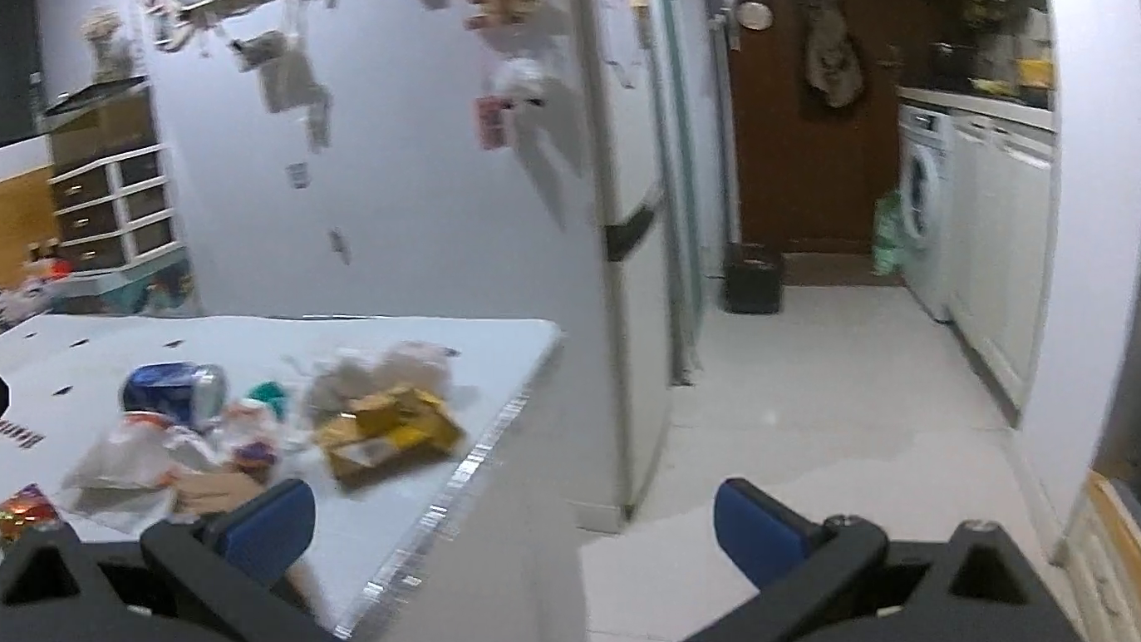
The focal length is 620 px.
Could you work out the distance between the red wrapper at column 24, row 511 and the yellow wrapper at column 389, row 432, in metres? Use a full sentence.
From the red wrapper at column 24, row 511 to the yellow wrapper at column 389, row 432 it is 0.300m.
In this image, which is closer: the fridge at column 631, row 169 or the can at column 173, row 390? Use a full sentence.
Of the fridge at column 631, row 169 and the can at column 173, row 390, the camera is closer to the can.
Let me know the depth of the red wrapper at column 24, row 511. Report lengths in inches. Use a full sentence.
The estimated depth of the red wrapper at column 24, row 511 from the camera is 13.3in.
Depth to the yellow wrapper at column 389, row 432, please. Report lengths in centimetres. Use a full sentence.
Seen from the camera, the yellow wrapper at column 389, row 432 lies at a depth of 41.9cm.
